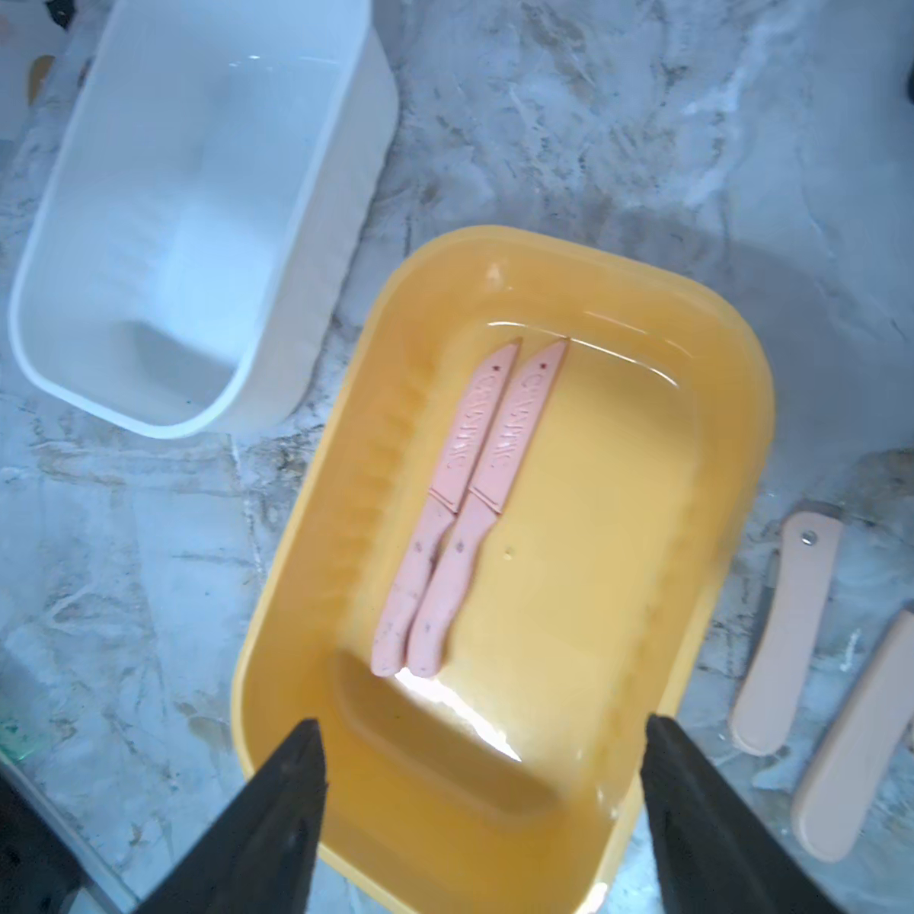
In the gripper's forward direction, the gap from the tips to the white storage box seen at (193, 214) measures thirty centimetres.
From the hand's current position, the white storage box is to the left.
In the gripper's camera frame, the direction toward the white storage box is up.
